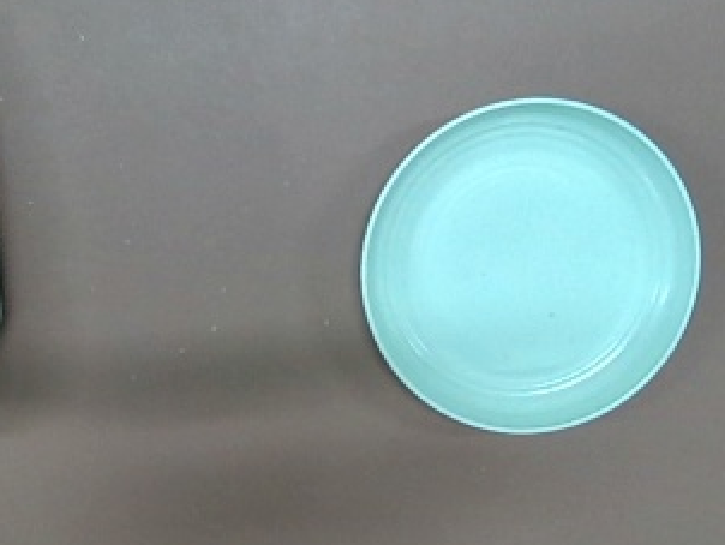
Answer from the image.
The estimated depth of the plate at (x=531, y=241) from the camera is 55.9 cm.
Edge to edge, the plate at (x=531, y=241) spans 19.9 cm.
